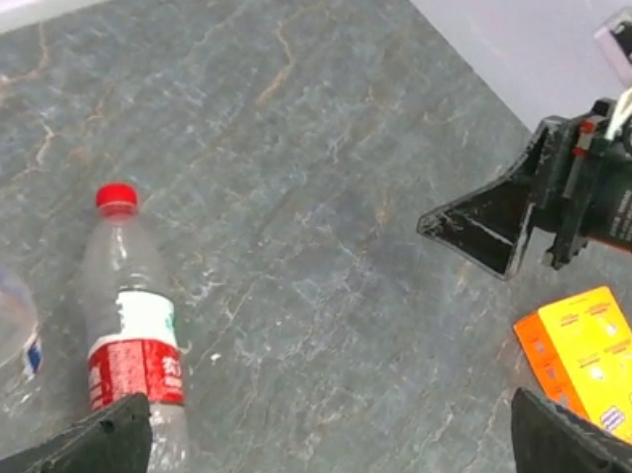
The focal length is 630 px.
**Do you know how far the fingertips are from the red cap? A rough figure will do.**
~40 cm

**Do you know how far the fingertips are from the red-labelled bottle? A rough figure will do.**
~33 cm

